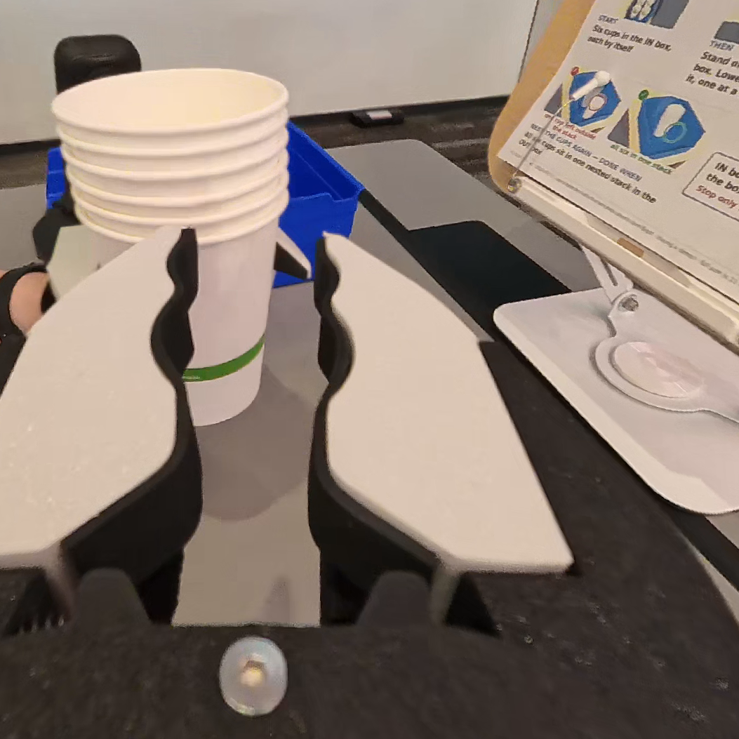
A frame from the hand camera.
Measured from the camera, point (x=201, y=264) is 20.0 cm away.
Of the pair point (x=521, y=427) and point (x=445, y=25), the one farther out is point (x=445, y=25).
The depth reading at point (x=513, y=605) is 6.6 cm.
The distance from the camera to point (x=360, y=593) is 34.4 cm.
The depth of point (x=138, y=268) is 10.1 cm.
